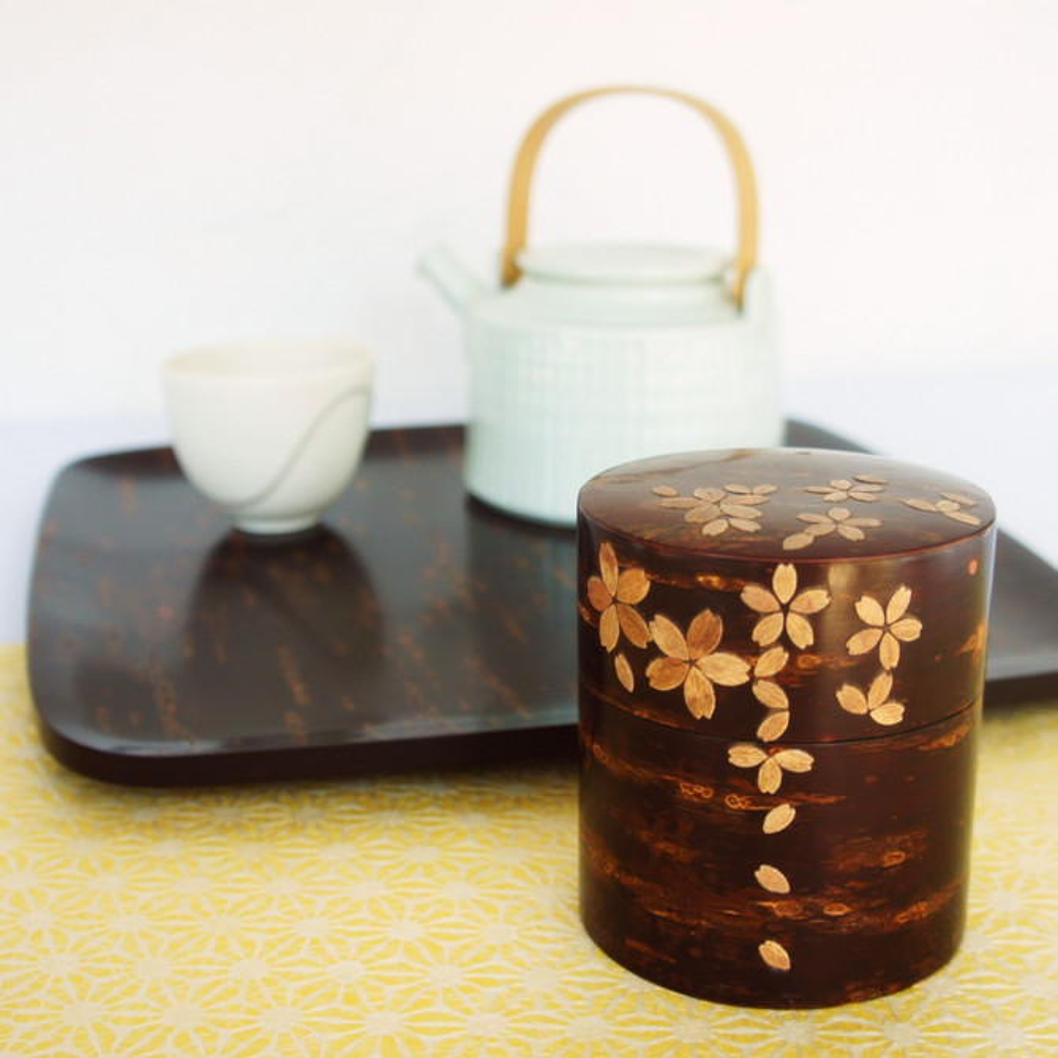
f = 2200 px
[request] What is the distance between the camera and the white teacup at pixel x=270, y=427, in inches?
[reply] Around 30.9 inches
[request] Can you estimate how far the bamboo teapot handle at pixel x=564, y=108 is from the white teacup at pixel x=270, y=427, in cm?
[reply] Around 16.8 centimetres
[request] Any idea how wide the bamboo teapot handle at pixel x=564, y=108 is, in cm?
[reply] Around 9.2 centimetres
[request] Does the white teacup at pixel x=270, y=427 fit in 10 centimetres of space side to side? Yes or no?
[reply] Yes
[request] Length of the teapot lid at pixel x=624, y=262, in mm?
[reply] Around 78 millimetres
